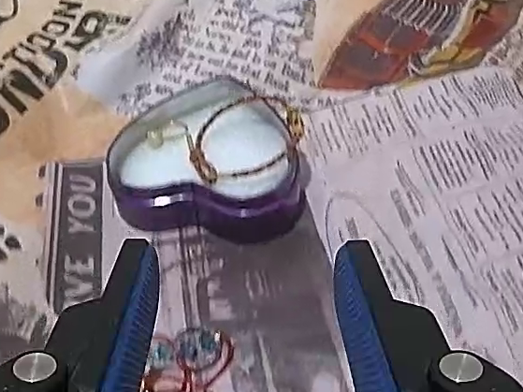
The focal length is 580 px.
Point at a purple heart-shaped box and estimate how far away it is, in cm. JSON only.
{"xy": [248, 213], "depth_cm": 27.7}
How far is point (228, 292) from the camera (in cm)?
26.3
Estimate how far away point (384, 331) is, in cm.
8.9
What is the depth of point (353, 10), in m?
0.410
